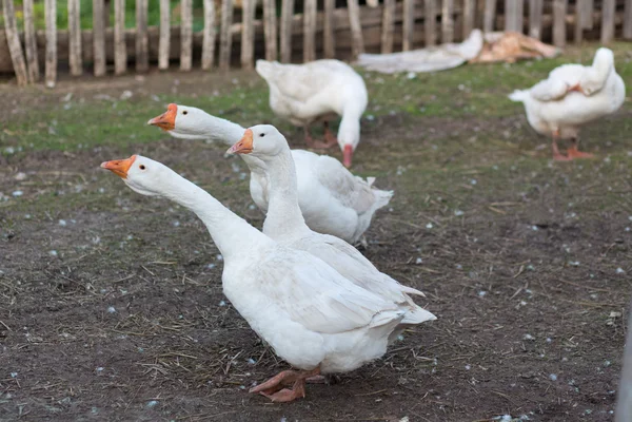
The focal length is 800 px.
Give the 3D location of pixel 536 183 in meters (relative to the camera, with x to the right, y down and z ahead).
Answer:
(2.03, -0.26, 7.41)

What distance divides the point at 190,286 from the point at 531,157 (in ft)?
13.9

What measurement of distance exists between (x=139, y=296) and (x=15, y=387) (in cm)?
117

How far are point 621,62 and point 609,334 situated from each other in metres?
7.12

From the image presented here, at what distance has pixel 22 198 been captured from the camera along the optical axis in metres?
6.72

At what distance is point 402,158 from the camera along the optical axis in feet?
26.7

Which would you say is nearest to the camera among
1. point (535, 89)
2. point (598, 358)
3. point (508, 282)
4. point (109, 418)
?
point (109, 418)

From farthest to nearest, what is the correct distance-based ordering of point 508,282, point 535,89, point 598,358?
point 535,89
point 508,282
point 598,358

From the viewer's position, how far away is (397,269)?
5.75 meters

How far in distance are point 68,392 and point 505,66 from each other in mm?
8621

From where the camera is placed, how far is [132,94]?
988cm

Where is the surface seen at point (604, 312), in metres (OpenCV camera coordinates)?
(1.83, 0.65, 5.11)

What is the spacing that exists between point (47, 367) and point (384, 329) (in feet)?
5.97

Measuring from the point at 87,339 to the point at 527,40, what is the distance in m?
8.83

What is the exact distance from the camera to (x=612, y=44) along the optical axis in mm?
11984

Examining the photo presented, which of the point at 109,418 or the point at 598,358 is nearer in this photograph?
the point at 109,418

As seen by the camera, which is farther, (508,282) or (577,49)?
(577,49)

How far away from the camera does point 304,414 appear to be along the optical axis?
3.98 meters

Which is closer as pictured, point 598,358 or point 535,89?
point 598,358

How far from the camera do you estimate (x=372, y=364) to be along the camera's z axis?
4.51 m

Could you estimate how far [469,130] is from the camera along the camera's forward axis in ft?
29.2

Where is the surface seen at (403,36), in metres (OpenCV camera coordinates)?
(1.29, -2.55, 11.77)

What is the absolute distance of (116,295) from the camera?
5109 mm
